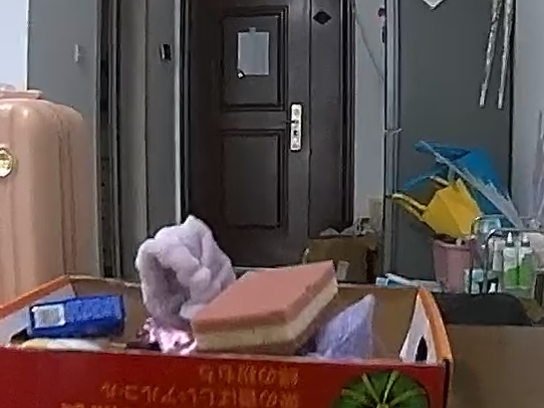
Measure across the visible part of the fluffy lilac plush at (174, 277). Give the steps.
Physical span ≈ 7.0 cm
Opposite edges: (143, 301), (217, 245)
Span in pixels = √((217 - 143)² + (301 - 245)²) = 93 px
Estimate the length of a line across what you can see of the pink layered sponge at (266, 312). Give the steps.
Physical span ≈ 9.2 cm
Opposite edges: (190, 322), (329, 305)
Span in pixels = √((329 - 190)² + (322 - 305)²) = 140 px
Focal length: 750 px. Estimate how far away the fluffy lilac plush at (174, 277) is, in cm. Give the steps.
Depth = focal length · physical span / span in pixels = 750 · 7.0 / 93 = 56.5 cm
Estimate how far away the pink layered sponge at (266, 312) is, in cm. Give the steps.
Depth = focal length · physical span / span in pixels = 750 · 9.2 / 140 = 49.3 cm
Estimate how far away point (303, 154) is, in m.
4.885
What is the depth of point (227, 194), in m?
5.007
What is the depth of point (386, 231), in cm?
329.1
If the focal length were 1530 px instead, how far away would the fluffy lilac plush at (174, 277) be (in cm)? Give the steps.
Depth = focal length · physical span / span in pixels = 1530 · 7.0 / 93 = 115.2 cm
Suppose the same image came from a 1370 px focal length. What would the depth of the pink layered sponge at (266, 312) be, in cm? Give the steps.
Depth = focal length · physical span / span in pixels = 1370 · 9.2 / 140 = 90.0 cm
